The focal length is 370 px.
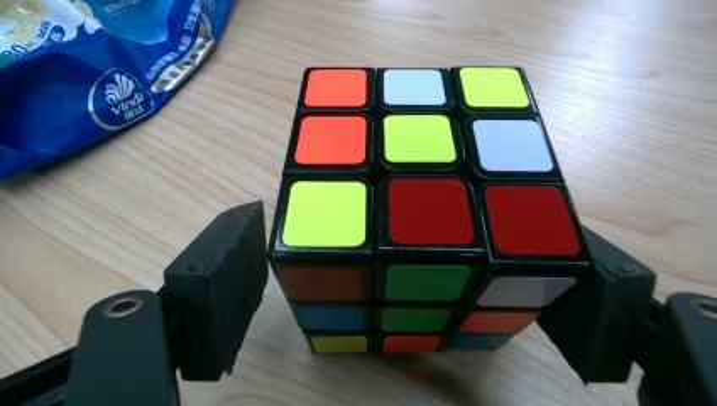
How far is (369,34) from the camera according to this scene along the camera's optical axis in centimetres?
21.1

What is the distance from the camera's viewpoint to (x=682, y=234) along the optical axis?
13.0cm

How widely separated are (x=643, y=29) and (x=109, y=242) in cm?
29.3

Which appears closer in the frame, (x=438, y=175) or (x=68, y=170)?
(x=438, y=175)

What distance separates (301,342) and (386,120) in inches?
2.82

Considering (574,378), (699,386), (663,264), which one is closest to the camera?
(699,386)

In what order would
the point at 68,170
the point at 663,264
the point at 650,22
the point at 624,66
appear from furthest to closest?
the point at 650,22, the point at 624,66, the point at 68,170, the point at 663,264

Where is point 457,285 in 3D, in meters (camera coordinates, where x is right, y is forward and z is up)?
(0.017, 0.061, -0.014)

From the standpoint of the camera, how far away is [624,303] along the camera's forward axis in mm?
61

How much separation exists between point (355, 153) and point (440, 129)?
17 mm

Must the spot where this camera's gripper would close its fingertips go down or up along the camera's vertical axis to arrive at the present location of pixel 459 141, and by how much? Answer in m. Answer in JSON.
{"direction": "up", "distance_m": 0.018}

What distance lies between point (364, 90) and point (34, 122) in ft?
0.45

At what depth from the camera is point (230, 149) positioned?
0.511 feet

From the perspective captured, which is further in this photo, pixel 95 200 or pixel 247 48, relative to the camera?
pixel 247 48

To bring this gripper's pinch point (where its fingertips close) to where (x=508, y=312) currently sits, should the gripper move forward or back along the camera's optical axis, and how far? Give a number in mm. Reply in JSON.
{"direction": "back", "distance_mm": 41}

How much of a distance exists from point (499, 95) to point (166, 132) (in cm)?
14.3

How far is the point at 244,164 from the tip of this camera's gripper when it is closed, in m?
0.07

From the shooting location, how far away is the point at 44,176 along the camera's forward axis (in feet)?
0.48

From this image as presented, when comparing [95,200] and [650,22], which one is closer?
[95,200]

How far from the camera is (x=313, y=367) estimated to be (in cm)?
10.4

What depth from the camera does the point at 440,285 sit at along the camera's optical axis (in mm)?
61

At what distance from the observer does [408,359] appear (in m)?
0.10

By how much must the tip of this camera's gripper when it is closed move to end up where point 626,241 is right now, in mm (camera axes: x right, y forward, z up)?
(86, 16, -7)

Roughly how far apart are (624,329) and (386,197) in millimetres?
47

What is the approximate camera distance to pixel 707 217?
0.442 feet

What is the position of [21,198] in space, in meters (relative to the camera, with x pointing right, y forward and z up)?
(-0.129, 0.140, 0.002)

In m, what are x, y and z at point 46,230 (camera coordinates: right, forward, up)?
(-0.112, 0.131, -0.010)
